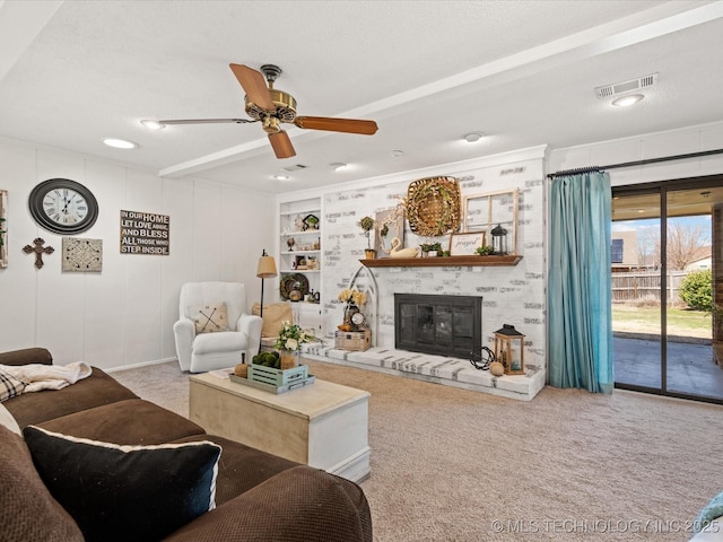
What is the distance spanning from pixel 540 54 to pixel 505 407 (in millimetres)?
2681

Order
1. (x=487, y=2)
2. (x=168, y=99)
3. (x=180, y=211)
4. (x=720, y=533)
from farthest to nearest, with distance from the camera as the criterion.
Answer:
(x=180, y=211) > (x=168, y=99) > (x=487, y=2) > (x=720, y=533)

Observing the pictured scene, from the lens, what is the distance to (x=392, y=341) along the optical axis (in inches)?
202

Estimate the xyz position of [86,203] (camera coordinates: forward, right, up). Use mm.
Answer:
(4336, -3023, 739)

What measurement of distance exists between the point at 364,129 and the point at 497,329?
2.88 metres

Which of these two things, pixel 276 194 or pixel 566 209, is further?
pixel 276 194

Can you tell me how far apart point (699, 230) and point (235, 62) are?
4.29 m

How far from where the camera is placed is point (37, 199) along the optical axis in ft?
13.1

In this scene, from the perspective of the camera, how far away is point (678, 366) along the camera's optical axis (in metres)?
4.21

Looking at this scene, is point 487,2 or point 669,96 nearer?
point 487,2

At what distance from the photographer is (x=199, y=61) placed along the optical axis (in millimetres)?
2369

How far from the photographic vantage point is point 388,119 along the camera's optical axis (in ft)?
10.4

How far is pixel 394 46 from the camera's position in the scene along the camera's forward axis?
2.22 m

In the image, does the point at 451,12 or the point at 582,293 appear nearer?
the point at 451,12

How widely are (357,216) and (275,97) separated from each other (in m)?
3.26

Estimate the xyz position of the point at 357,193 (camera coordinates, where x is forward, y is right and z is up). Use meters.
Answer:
(5.50, -0.06, 1.08)

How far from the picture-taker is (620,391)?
12.7 ft

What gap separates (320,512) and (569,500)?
173cm

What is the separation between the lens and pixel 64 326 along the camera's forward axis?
13.8 ft

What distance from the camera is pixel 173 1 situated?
6.13 feet

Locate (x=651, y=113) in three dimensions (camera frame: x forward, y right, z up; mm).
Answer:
(3133, 2301, 1251)

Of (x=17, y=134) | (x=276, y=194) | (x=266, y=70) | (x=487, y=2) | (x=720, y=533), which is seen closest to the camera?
(x=720, y=533)

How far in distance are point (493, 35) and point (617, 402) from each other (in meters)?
3.23
